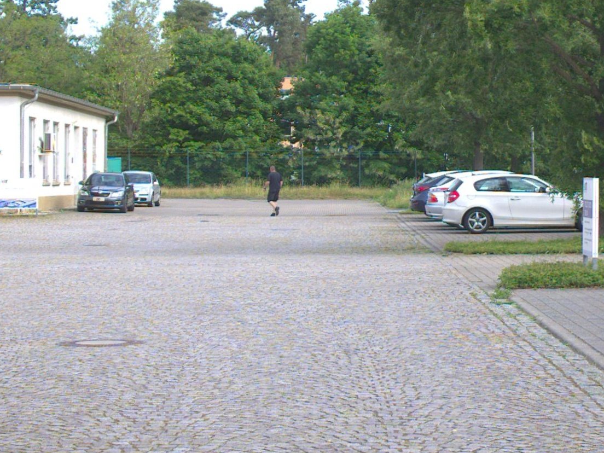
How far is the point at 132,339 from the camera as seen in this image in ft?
57.4

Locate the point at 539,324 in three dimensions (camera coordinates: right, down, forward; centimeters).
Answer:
(234, 97, 1847)

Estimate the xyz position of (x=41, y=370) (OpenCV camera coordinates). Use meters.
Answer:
(-2.01, 1.10, 14.53)

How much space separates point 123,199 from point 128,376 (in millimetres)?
53764

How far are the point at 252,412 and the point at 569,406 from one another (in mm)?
2074

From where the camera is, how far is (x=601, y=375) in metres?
14.0

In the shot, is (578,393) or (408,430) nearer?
(408,430)

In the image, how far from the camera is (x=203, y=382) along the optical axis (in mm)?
13645

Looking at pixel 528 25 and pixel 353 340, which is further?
pixel 528 25

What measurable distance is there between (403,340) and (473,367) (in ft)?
8.25

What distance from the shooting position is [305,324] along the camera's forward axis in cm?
1859

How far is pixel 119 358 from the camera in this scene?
1551cm

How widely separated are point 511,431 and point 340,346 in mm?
5478

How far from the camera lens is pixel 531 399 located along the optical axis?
12440 mm

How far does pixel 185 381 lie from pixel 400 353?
8.70 ft

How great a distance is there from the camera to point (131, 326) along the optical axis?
18.7 metres

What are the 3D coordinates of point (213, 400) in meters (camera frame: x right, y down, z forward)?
(-0.59, 1.14, 12.43)

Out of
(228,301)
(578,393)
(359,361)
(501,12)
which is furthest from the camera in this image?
(501,12)

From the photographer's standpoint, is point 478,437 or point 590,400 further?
point 590,400

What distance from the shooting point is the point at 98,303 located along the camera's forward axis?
72.3ft

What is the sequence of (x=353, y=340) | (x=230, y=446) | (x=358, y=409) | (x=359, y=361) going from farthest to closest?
(x=353, y=340) → (x=359, y=361) → (x=358, y=409) → (x=230, y=446)

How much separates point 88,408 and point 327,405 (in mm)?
1523

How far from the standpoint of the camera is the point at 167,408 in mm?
12160
